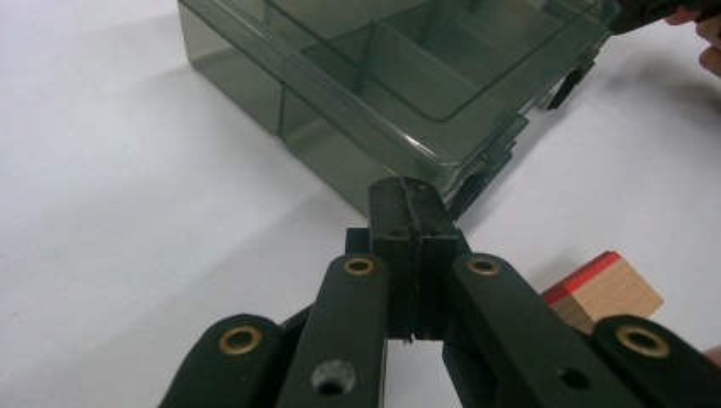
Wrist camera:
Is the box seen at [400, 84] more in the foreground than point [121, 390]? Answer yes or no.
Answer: no
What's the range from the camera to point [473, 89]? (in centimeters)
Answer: about 13.4 cm
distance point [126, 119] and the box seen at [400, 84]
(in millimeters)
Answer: about 107 mm
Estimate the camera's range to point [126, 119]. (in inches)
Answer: about 5.6 in
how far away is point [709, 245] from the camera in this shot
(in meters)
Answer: about 0.180 m
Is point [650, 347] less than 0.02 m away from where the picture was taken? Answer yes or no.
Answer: no
